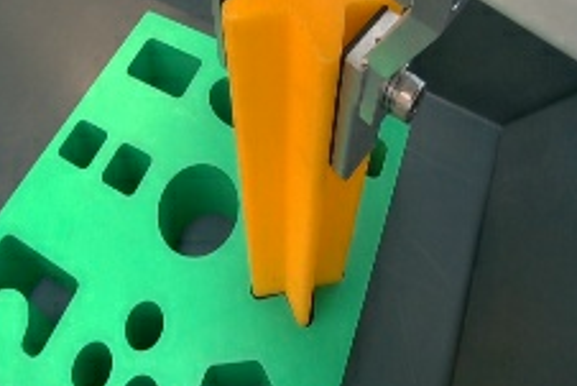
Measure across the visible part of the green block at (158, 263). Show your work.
Physical size: about 22.9 cm
Endpoints: (12, 197), (347, 349)
Apparent size = sqrt((347 - 12)^2 + (349 - 197)^2) = 368 px
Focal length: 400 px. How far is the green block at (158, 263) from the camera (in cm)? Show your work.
Depth = focal length * physical size / apparent size = 400 * 22.9 / 368 = 24.9 cm
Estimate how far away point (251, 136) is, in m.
0.147
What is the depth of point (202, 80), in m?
0.309
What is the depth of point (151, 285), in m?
0.239
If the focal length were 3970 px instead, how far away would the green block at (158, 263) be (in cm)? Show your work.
Depth = focal length * physical size / apparent size = 3970 * 22.9 / 368 = 247.0 cm
